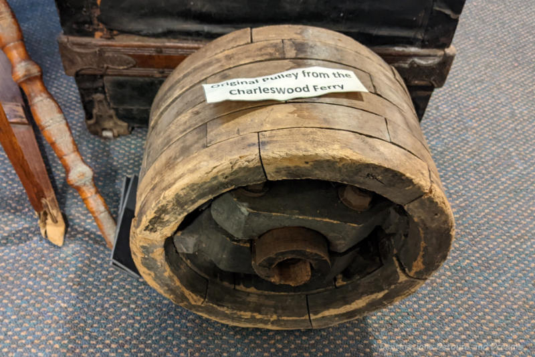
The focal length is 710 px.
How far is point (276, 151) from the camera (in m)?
0.773
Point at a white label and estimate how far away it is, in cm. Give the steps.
Location: (285, 86)
Edges: (205, 92), (358, 79)
Apparent size = sqrt((358 - 205)^2 + (92 - 79)^2) = 154 px
True size: about 18.1 cm
Depth = focal length * true size / apparent size = 710 * 18.1 / 154 = 83.4 cm
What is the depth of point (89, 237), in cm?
111.3
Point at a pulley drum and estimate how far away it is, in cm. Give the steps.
Location: (288, 189)
Edges: (141, 170), (449, 207)
Apparent size = sqrt((449 - 141)^2 + (207 - 170)^2) = 310 px
True size: about 38.7 cm
Depth = focal length * true size / apparent size = 710 * 38.7 / 310 = 88.6 cm
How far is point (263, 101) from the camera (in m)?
0.825
